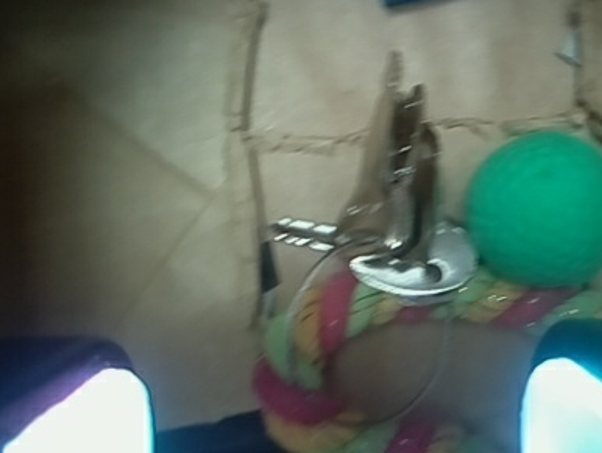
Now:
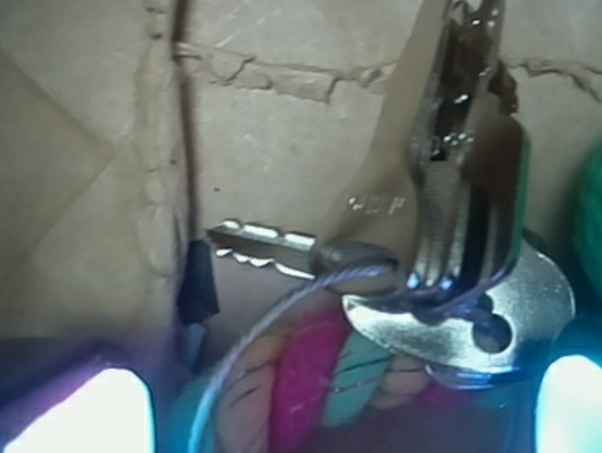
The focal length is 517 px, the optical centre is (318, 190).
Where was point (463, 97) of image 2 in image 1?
[408, 147]
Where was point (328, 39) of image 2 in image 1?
[329, 120]
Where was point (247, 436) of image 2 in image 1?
[309, 340]
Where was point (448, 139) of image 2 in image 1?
[401, 171]
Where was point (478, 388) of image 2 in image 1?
[427, 304]
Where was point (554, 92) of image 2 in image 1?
[461, 137]
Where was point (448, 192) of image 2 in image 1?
[402, 199]
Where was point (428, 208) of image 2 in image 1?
[392, 208]
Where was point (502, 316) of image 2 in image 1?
[437, 263]
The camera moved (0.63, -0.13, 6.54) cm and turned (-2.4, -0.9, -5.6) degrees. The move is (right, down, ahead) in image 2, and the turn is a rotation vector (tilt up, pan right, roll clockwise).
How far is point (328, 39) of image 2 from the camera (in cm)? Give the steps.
Match in image 1: (329, 120)
Lens distortion: small
With the camera's turn undone = (329, 120) rotated by (2.4, 0.9, 5.6) degrees = (345, 100)
Shift in y = 100 − 39 = 61 px
Pixels from centre = 100 − 190 = -90 px
Depth = (focal length × move down − pixels from centre × move ahead) ÷ shift = (517 × (-0.13) − (-90) × 6.54) ÷ 61 = (-67.21 − (-588.6)) ÷ 61 = 521.39 ÷ 61 = 8.5 cm
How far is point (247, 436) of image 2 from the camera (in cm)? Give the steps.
Match in image 1: (309, 340)
Lens distortion: small
With the camera's turn undone = (309, 340) rotated by (2.4, 0.9, 5.6) degrees = (304, 316)
Shift in y = 316 − 436 = -120 px
Pixels from centre = 316 − 190 = 126 px
Depth = (focal length × move down − pixels from centre × move ahead) ÷ shift = (517 × (-0.13) − 126 × 6.54) ÷ (-120) = (-67.21 − 824.04) ÷ (-120) = -891.25 ÷ (-120) = 7.4 cm
